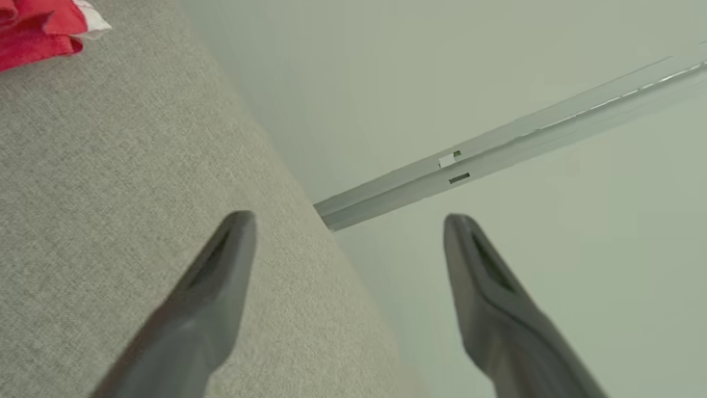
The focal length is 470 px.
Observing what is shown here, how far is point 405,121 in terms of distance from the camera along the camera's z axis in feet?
2.37

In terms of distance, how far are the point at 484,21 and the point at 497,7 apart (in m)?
0.02

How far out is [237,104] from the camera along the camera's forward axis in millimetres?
404

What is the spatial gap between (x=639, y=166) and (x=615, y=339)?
0.38 metres

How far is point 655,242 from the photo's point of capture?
81.4 cm

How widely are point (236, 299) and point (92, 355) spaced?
13.5 centimetres

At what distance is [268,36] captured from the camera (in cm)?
66.6

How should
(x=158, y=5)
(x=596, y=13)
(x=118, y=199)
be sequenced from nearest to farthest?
(x=118, y=199), (x=158, y=5), (x=596, y=13)

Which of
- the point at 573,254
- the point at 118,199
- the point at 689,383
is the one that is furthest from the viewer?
the point at 689,383

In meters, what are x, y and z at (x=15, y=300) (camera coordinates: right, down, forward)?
(-0.124, 0.037, 0.164)

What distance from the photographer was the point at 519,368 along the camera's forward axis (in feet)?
0.24

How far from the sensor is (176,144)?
28.7 centimetres

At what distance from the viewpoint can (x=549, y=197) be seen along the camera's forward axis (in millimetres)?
783

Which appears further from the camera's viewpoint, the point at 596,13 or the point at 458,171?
the point at 458,171

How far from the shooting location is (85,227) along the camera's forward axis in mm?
202

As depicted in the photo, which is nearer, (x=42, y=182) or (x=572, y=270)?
(x=42, y=182)

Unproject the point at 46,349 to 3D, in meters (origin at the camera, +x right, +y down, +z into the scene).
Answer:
(-0.115, 0.057, 0.168)

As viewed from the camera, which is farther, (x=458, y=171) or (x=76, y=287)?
(x=458, y=171)

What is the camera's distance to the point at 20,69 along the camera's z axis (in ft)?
0.66

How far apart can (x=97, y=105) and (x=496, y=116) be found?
0.59 metres

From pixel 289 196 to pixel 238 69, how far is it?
346 mm

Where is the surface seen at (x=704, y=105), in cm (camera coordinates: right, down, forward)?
(50.7, -13.6, 69.1)

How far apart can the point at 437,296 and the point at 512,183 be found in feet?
0.86
